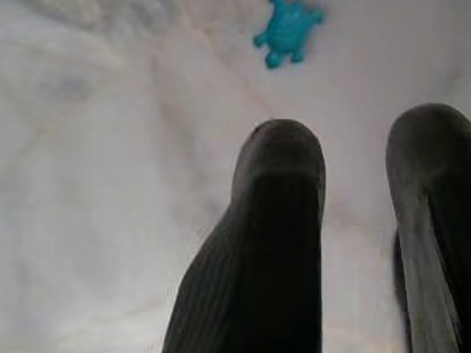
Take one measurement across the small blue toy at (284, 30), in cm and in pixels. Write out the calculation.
Real size ≈ 9.2 cm
Endpoints: (267, 65), (300, 0)
Size in the image = √((300 − 267)² + (65 − 0)²) = 73 px
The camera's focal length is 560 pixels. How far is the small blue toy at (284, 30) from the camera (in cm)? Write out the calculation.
Depth = focal length × real size / size in the image = 560 × 9.2 / 73 = 70.6 cm
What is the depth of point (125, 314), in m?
0.729
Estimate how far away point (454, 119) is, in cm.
9.8
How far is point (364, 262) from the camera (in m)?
0.673
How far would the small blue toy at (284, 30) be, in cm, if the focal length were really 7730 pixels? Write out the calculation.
Depth = focal length × real size / size in the image = 7730 × 9.2 / 73 = 974.2 cm
